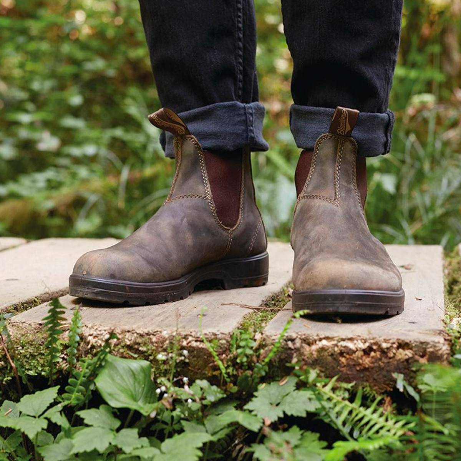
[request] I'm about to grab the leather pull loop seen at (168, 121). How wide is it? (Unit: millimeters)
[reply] Around 21 millimeters across.
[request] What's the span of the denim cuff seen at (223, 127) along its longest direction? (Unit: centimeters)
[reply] I'd guess 10.8 centimeters.
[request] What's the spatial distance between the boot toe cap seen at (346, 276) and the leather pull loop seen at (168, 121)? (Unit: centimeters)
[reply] Approximately 26.2 centimeters.
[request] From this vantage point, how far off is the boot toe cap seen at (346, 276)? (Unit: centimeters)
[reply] Estimated at 75.1 centimeters.
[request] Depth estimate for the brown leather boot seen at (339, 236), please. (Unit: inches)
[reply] Close to 31.6 inches.
